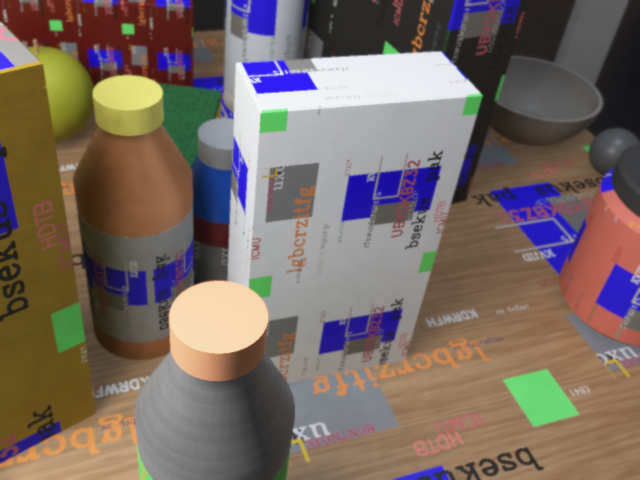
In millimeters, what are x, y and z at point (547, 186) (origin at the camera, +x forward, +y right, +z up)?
(571, 179, 42)

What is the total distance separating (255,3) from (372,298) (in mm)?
269

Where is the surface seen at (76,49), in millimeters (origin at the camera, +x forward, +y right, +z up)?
(557, -187, 146)

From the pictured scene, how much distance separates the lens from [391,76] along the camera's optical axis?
308mm

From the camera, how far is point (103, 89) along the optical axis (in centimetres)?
32.0

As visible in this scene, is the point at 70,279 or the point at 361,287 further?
the point at 361,287

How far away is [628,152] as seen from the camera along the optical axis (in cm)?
42.5

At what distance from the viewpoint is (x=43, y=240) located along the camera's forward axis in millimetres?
284

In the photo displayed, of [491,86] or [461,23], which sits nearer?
[461,23]

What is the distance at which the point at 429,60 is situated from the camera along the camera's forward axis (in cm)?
32.3

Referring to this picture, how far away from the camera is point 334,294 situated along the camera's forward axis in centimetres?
36.0

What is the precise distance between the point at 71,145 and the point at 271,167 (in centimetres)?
30.0

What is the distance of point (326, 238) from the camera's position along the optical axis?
1.089 feet

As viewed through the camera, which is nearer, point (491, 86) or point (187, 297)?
point (187, 297)

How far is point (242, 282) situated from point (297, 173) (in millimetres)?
73

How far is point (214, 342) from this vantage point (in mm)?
214

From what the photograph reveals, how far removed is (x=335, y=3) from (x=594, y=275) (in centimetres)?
27.3
